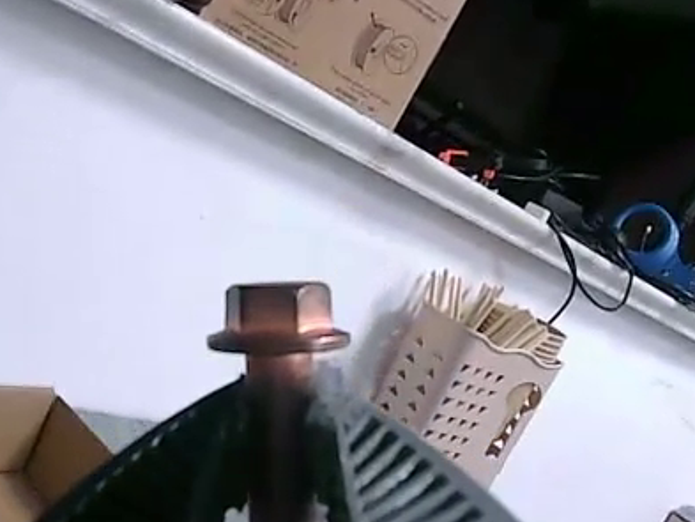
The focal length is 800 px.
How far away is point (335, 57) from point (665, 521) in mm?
932

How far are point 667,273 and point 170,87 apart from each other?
0.694 m

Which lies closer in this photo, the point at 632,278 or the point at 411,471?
the point at 411,471

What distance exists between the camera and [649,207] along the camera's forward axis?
1006 millimetres

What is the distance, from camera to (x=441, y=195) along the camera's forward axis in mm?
643

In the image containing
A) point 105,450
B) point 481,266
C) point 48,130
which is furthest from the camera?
point 481,266

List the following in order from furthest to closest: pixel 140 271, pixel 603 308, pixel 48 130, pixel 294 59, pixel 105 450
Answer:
pixel 603 308 → pixel 294 59 → pixel 140 271 → pixel 48 130 → pixel 105 450

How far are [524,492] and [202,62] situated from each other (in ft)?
2.190

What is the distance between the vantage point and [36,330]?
501mm

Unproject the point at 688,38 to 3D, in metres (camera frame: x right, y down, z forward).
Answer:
(0.498, -0.325, 1.204)

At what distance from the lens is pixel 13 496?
404mm

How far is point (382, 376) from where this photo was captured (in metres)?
0.712

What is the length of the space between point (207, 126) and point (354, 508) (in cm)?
44.6

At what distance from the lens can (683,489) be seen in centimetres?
118.3

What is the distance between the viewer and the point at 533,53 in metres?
1.060

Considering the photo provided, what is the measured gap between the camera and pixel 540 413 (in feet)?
2.910

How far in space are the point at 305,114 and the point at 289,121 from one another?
11 mm

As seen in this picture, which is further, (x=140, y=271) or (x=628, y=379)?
(x=628, y=379)

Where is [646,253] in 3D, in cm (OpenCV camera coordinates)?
(34.5, -0.8, 94.6)

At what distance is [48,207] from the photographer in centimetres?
47.7

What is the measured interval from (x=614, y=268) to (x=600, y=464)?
30.7cm

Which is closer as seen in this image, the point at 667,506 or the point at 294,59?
the point at 294,59

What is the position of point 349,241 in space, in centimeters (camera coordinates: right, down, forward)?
(0.1, -1.5, 63.1)
